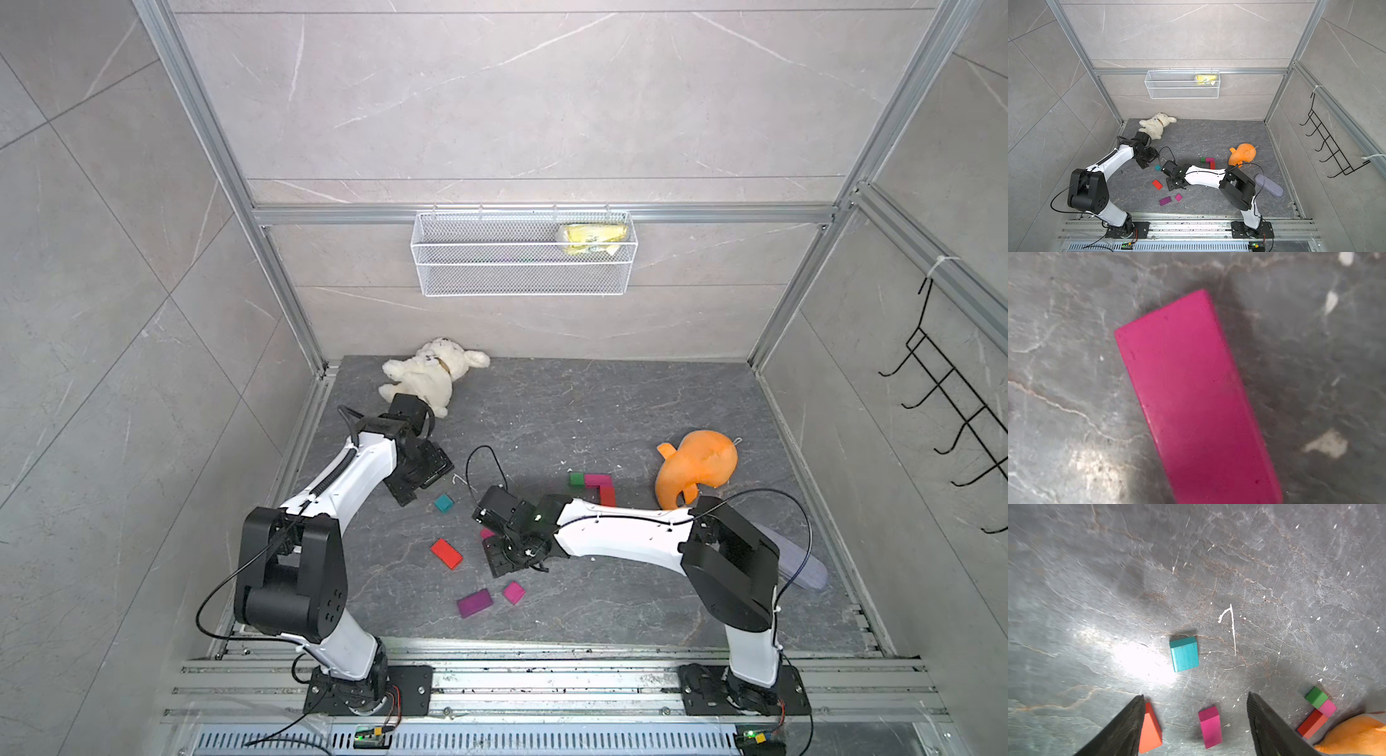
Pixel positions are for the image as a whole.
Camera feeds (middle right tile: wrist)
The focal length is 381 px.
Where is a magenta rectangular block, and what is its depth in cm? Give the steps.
Location: (1196, 410)
Edges: (1150, 432), (1246, 396)
Apparent size = √((1246 − 1150)² + (432 − 396)²) = 103 px
Actual size ≈ 2.9 cm
Depth = focal length × actual size / apparent size = 381 × 2.9 / 103 = 10.7 cm
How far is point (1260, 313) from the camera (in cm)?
11.4
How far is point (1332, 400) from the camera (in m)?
0.112
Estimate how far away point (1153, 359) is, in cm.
10.7
